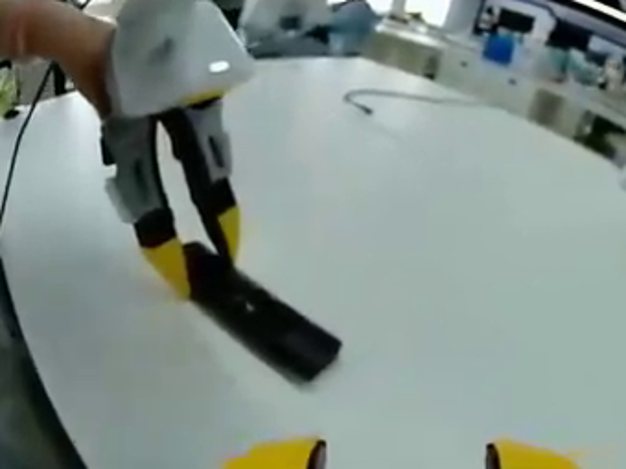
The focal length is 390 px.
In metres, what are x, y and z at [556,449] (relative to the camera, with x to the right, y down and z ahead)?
(0.149, 0.139, 0.184)

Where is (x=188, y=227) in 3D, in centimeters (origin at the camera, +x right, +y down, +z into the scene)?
(-11.4, -0.7, 34.3)

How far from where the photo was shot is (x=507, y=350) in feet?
0.841

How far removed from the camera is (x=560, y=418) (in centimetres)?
20.3

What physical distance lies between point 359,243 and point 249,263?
0.103 metres

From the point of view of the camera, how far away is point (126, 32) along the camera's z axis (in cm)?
16.5

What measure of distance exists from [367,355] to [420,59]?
360.5 centimetres

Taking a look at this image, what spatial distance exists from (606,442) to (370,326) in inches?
7.64

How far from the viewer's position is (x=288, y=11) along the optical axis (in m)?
2.808

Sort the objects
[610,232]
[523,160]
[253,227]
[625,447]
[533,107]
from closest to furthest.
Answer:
[625,447] → [253,227] → [610,232] → [523,160] → [533,107]

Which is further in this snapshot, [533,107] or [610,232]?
[533,107]

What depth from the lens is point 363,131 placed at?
0.609 metres

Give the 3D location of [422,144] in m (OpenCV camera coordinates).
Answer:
(0.172, -0.147, 0.600)

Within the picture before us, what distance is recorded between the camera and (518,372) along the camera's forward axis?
23.9cm

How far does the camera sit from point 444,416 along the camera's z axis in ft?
0.684

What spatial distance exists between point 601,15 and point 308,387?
19.599 feet

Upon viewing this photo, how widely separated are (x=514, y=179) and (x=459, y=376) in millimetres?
419

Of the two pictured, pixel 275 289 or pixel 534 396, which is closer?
pixel 534 396

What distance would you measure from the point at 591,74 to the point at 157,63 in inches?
208.17

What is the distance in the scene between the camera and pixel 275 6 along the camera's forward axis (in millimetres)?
2809

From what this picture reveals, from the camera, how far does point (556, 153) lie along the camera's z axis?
733 millimetres

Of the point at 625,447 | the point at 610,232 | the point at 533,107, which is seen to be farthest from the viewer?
the point at 533,107

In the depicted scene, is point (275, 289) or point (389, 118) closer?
point (275, 289)
